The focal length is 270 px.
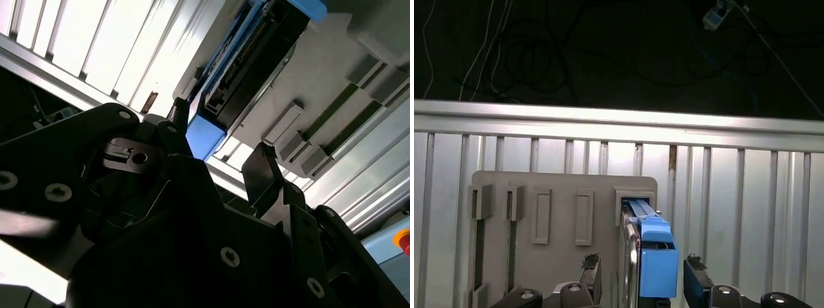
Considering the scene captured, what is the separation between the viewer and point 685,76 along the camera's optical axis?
1.135 m

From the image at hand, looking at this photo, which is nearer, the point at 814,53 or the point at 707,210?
the point at 707,210

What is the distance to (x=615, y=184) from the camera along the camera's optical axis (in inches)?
11.71

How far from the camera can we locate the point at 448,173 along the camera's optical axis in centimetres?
30.0

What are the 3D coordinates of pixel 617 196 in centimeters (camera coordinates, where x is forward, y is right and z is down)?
(26.1, -0.2, 4.1)

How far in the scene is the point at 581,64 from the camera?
1.135 metres

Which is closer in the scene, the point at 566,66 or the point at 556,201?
the point at 556,201

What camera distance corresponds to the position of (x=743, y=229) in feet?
1.007

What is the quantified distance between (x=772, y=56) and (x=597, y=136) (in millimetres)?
1148

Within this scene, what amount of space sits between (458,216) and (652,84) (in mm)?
967

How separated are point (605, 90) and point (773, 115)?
72.2 centimetres

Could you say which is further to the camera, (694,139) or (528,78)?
(528,78)

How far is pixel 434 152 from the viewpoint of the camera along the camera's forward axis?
30.1cm

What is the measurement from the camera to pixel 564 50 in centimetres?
113.7

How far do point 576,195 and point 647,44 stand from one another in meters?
0.994

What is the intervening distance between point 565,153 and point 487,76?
3.407ft

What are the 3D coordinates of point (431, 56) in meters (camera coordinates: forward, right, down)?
(1.161, -0.825, -0.428)

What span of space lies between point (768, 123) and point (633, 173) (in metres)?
0.168

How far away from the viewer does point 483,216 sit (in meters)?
0.274

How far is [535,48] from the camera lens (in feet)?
3.747

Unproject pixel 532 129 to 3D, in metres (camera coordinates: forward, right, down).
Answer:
(0.305, -0.099, -0.028)
